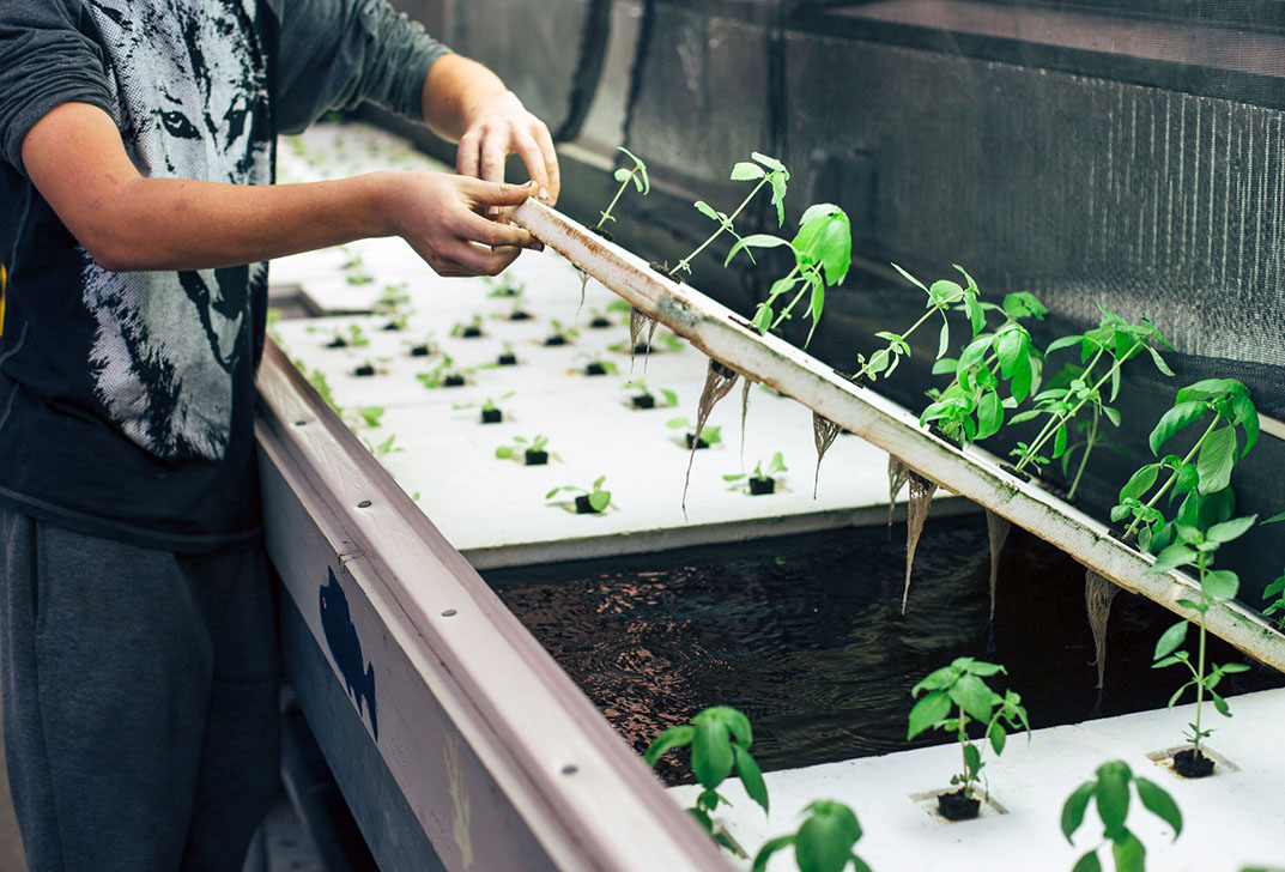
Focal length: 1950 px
### What's the actual width across the seedling at x=1176, y=635, in m? Just the number.
0.08

### Quick question, how long is the seedling at x=1176, y=635, in m? Just the number.
0.21

### What is the depth value of the seedling at x=1176, y=635, in m? Just the number.
1.62

